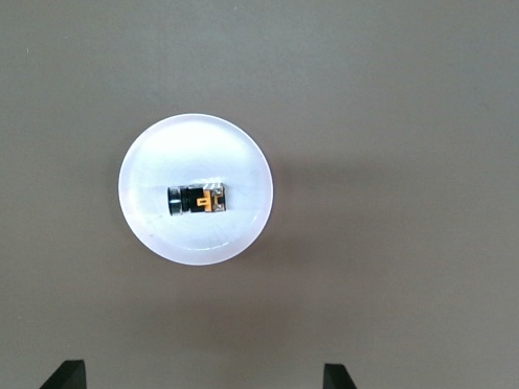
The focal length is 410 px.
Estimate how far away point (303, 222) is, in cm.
51.0
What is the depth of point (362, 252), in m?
0.52
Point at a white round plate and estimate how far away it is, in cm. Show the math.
Pixel: (188, 149)
Opposite edges: (141, 134), (250, 244)
Span in the image = √((250 − 141)² + (244 − 134)²) = 155 px
Real span ≈ 18.5 cm
Distance from the camera = focal length × real span ÷ span in the image = 410 × 18.5 ÷ 155 = 48.9 cm
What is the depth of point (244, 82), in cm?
46.4
